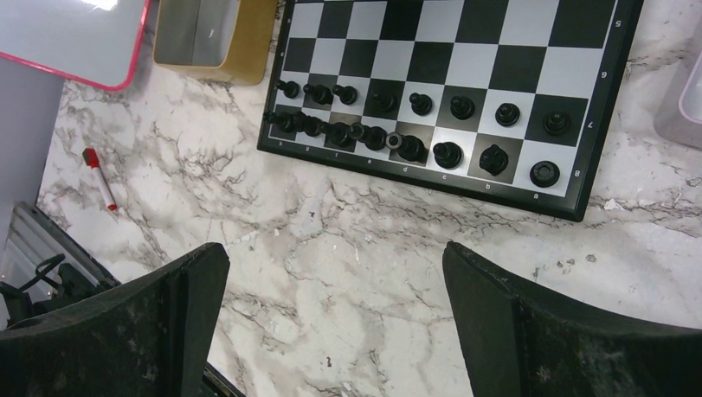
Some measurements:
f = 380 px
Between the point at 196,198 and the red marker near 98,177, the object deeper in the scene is the red marker near 98,177.
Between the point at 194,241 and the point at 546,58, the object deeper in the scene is the point at 194,241.
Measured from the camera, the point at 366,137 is 28.2 cm away.
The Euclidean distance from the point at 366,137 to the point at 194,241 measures 26.4 cm.
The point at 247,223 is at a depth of 39.6 cm.
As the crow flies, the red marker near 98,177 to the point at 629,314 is 61.3 cm.
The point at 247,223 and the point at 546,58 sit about 30.5 cm from each other.
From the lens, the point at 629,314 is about 24.1 cm away.
